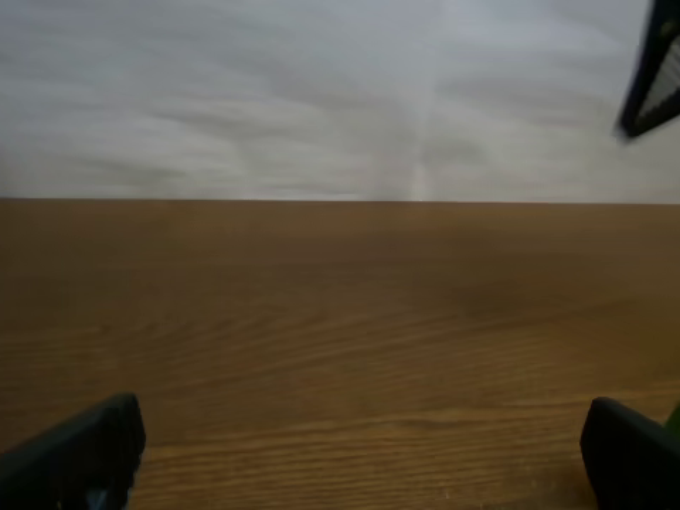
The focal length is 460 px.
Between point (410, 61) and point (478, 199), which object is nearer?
point (410, 61)

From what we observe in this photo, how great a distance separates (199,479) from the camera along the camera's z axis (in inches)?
10.68

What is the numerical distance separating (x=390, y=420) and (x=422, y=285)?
18.9 cm

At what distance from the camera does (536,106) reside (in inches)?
25.31

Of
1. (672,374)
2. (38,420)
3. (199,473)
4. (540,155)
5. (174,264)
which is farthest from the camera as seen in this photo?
(540,155)

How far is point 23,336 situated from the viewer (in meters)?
0.367

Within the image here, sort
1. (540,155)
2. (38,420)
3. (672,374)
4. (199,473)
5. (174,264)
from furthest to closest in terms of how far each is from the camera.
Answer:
(540,155) → (174,264) → (672,374) → (38,420) → (199,473)

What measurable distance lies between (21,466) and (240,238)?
47.8 cm

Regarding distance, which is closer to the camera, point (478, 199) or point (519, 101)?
point (519, 101)

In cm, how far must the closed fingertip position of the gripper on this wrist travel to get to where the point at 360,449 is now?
22.2

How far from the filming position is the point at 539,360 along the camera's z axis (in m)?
0.392

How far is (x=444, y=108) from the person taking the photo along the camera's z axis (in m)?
0.621

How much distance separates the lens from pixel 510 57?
600mm

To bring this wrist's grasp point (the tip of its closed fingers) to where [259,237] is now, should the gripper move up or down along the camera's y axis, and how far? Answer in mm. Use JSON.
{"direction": "up", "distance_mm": 57}

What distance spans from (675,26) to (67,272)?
1.652 feet

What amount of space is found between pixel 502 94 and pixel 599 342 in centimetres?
36.5

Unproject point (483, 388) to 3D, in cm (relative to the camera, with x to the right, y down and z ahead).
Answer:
(11.4, 10.5, 35.7)

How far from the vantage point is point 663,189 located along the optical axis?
2.511 ft

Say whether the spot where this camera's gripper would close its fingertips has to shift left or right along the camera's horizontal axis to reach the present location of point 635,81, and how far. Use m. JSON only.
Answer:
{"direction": "right", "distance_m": 0.164}

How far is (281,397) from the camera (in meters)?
0.333

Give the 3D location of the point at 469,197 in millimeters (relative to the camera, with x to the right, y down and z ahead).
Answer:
(201, -88, 700)

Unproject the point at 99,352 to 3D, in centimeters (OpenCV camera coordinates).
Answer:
(-18.4, 7.5, 35.8)

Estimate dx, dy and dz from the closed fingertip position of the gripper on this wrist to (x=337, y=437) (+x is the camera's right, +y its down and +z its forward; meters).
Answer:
(-0.005, 0.086, 0.210)

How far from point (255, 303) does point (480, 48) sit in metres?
0.437

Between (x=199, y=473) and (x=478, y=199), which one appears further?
(x=478, y=199)

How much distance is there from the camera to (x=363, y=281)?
480mm

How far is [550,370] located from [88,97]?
0.571m
